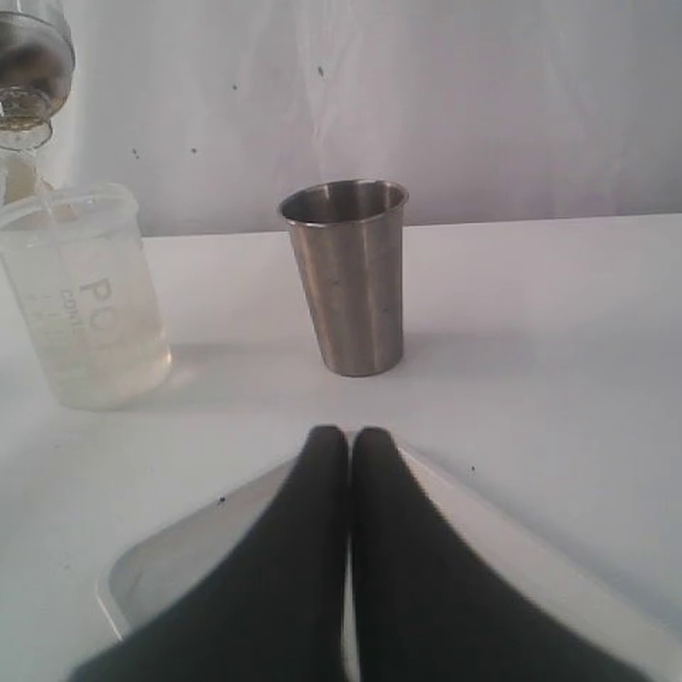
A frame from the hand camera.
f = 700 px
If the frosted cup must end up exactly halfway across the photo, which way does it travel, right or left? right
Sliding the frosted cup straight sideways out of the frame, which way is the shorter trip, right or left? left
